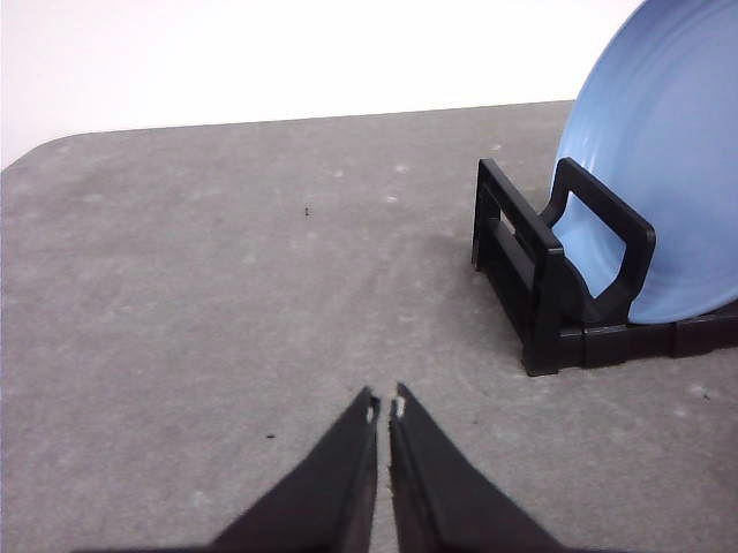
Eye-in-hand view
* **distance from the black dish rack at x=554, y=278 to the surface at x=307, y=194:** 30 cm
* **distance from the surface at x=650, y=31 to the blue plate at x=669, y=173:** 9 cm
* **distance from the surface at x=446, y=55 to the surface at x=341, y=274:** 42 cm
